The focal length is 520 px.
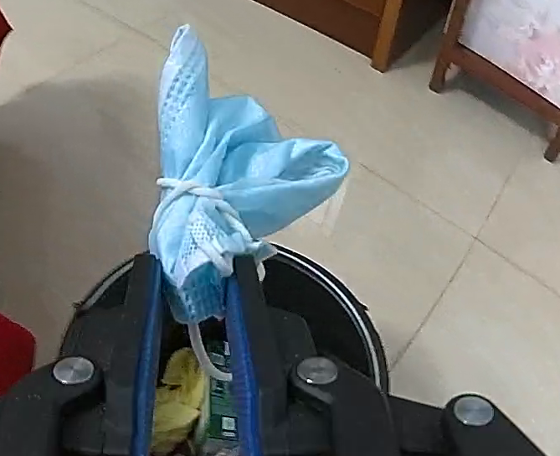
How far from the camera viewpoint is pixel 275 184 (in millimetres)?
135

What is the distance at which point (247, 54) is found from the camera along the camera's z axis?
0.985 metres

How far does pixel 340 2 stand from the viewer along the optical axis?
3.182 ft

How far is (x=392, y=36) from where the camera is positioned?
3.061 feet

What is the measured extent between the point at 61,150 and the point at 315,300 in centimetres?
55.2

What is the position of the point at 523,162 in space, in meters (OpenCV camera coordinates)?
(0.464, -0.104, 0.892)

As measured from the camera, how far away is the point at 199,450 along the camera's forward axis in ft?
1.529

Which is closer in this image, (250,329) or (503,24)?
(250,329)

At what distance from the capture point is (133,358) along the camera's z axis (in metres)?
0.082

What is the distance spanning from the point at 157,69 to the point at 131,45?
0.103 meters

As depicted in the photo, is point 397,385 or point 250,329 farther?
point 397,385

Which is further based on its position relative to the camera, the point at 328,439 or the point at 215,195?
the point at 215,195

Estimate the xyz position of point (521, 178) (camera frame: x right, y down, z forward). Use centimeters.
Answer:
(44.7, -7.3, 86.8)

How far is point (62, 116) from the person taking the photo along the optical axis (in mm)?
825

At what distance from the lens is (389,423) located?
7.2 cm

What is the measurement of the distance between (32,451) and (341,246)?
69.2 cm

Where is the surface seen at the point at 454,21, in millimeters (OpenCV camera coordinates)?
(339, -364, 865)

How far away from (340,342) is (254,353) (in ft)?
1.176

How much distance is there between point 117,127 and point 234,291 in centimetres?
78.9

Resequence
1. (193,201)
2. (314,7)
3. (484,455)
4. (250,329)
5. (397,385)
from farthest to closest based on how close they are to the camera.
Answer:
(314,7), (397,385), (193,201), (250,329), (484,455)

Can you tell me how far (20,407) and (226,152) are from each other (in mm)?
87

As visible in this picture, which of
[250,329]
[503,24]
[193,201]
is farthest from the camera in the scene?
[503,24]

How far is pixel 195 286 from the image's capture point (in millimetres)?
114
